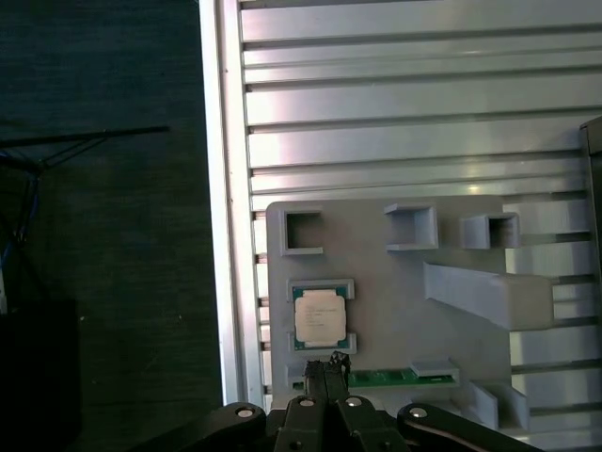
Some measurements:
[request] The grey plastic fixture tray at (395, 301) — depth? A rough figure will do.
[reply] 13 inches
[request] The point at (76, 293) — depth? A rough figure will do.
[reply] 46 inches
[request] The cpu at (322, 316) — depth? A rough figure will do.
[reply] 13 inches
[request] The point at (162, 107) — depth? A rough figure will do.
[reply] 47 inches
[request] The point at (248, 143) — depth? A rough figure will do.
[reply] 14 inches
[request] The point at (454, 74) — depth? A rough figure will do.
[reply] 14 inches
[request] What distance is the point at (205, 342) from the camera at? A rough figure will do.
[reply] 46 inches
[request] Please report the distance between the lens and the point at (14, 278). A rough figure will do.
[reply] 46 inches
